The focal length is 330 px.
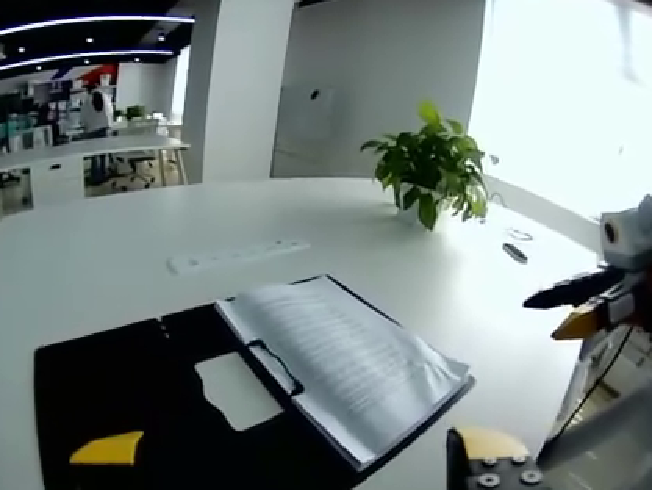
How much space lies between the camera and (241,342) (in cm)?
38.6

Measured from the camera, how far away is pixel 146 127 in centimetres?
381.7

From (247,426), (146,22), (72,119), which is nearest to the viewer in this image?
(247,426)

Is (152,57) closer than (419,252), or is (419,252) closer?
(419,252)

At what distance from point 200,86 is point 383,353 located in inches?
114.47

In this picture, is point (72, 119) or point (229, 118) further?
point (72, 119)

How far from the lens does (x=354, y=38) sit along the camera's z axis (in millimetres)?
2951

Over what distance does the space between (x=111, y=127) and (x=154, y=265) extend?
4361 mm

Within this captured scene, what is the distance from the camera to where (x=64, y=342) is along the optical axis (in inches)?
12.26

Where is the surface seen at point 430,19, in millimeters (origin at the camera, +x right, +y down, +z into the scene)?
(971, -2047, 2356)

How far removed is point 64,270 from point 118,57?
740.6 cm

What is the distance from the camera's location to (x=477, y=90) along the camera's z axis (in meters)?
2.25

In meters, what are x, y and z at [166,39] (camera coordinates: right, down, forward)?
(-3.188, -4.472, 5.401)

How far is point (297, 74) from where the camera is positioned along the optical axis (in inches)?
139.83

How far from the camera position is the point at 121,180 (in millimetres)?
3748

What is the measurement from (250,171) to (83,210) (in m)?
2.46

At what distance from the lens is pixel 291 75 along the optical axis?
3619 millimetres

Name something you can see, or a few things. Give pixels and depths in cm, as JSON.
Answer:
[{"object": "folder", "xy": [122, 395], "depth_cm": 27.0}]
